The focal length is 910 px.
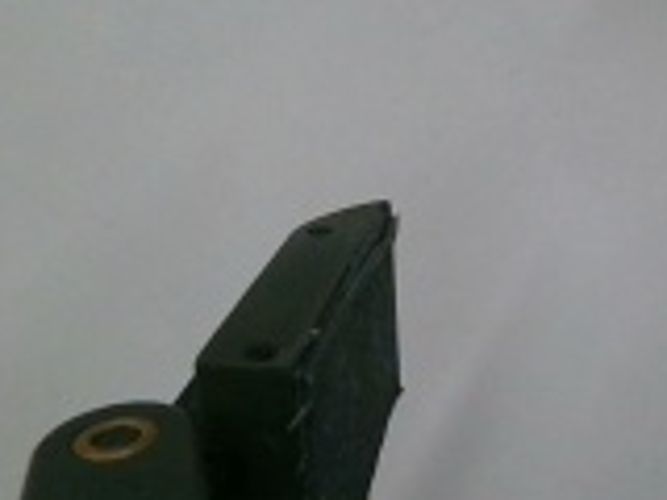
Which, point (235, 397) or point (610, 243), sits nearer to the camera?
point (235, 397)

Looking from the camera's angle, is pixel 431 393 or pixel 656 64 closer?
pixel 431 393

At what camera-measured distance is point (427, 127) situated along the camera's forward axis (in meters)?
0.193

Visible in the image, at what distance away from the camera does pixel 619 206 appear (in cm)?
18.6

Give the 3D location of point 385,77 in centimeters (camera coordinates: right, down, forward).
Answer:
(1.2, -3.7, 19.8)

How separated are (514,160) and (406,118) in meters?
0.025

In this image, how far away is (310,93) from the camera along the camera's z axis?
0.643 feet

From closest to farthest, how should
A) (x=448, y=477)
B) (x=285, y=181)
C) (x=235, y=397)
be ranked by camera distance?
(x=235, y=397) < (x=448, y=477) < (x=285, y=181)

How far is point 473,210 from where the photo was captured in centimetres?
18.5

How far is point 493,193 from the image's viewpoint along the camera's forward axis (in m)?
0.187

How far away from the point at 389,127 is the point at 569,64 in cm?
4.4

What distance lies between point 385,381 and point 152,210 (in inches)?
3.77

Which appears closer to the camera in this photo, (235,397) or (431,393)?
(235,397)

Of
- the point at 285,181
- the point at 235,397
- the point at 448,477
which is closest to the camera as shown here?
the point at 235,397

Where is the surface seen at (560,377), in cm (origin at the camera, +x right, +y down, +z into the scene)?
(4.4, 2.5, 17.1)

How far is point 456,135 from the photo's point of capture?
19.2cm

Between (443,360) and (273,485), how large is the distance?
0.101 m

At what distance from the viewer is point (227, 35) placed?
0.201 m

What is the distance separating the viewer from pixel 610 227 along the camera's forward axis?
18.4 centimetres

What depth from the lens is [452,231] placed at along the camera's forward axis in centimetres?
18.3

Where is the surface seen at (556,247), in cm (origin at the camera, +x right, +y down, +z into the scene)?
(4.6, -0.1, 18.2)

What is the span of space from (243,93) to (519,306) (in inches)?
2.83

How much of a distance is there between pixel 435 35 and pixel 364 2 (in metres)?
0.017
